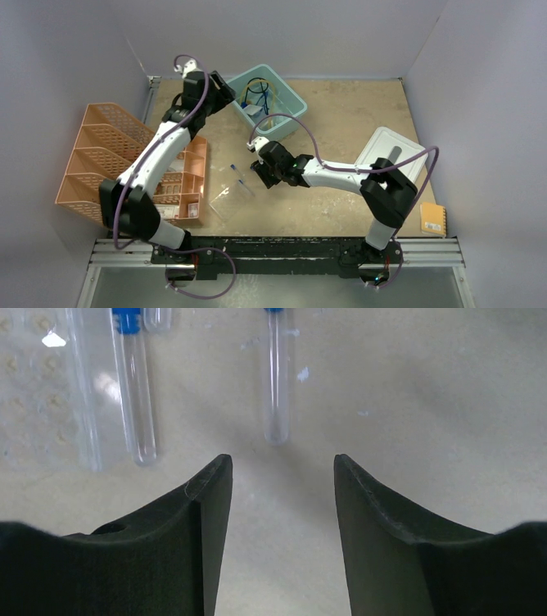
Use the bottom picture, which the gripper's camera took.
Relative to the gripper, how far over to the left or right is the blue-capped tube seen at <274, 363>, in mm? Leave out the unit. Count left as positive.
4
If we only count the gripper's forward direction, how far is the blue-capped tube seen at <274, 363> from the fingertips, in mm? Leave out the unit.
56
